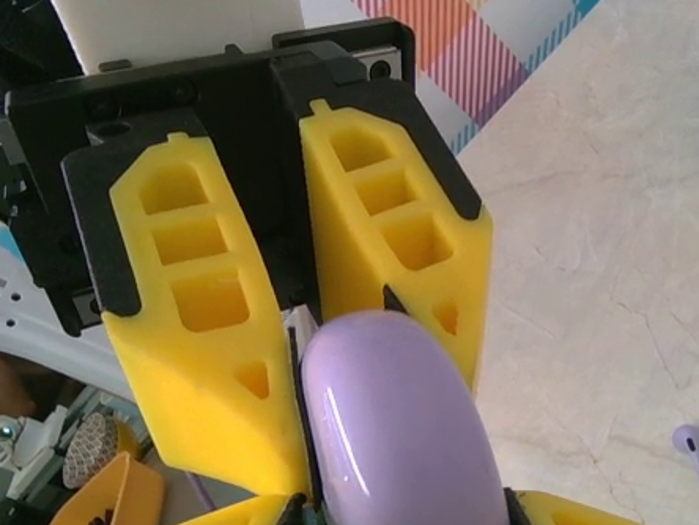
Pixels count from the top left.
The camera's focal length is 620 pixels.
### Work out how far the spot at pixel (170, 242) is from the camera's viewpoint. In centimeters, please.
around 10.4 cm

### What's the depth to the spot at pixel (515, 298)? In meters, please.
around 0.508 m

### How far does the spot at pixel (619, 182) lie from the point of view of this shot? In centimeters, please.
around 48.8 cm

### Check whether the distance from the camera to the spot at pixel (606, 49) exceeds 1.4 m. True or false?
false

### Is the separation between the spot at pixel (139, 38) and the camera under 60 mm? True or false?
false

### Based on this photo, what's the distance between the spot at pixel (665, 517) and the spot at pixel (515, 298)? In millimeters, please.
around 221 mm

